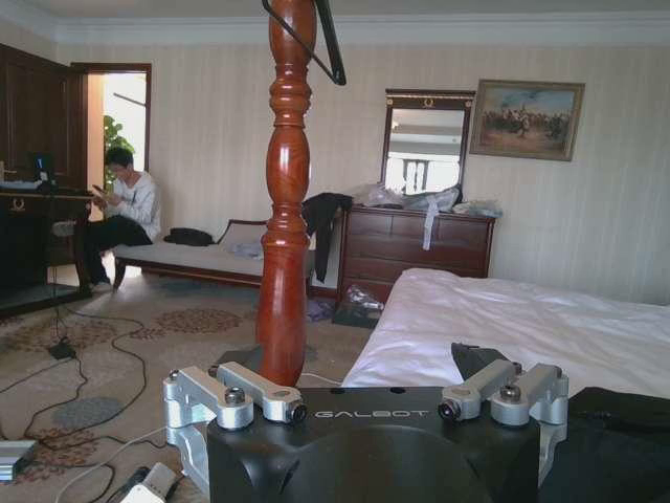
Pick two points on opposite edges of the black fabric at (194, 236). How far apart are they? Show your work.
Actual size ≈ 40.1 cm
Edges: (170, 234), (213, 239)
Size in the image = √((213 - 170)² + (239 - 234)²) = 43 px
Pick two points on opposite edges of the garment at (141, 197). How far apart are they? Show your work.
Actual size ≈ 39.8 cm
Edges: (130, 219), (152, 178)
Size in the image = √((152 - 130)² + (219 - 178)²) = 47 px
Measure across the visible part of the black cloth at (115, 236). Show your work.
Actual size ≈ 48.1 cm
Edges: (87, 262), (133, 221)
Size in the image = √((133 - 87)² + (262 - 221)²) = 62 px
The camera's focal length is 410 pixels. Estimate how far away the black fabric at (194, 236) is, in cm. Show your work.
Depth = focal length × actual size / size in the image = 410 × 40.1 / 43 = 382.3 cm
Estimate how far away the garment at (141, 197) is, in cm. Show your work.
Depth = focal length × actual size / size in the image = 410 × 39.8 / 47 = 347.2 cm
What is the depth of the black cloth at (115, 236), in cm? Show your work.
Depth = focal length × actual size / size in the image = 410 × 48.1 / 62 = 318.1 cm
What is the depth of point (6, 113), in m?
3.74
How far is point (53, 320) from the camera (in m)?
2.62
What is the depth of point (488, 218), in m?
3.10
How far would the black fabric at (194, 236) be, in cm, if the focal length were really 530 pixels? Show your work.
Depth = focal length × actual size / size in the image = 530 × 40.1 / 43 = 494.3 cm
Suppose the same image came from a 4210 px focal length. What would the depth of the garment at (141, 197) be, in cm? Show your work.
Depth = focal length × actual size / size in the image = 4210 × 39.8 / 47 = 3565.1 cm
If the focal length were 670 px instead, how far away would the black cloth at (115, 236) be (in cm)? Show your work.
Depth = focal length × actual size / size in the image = 670 × 48.1 / 62 = 519.8 cm
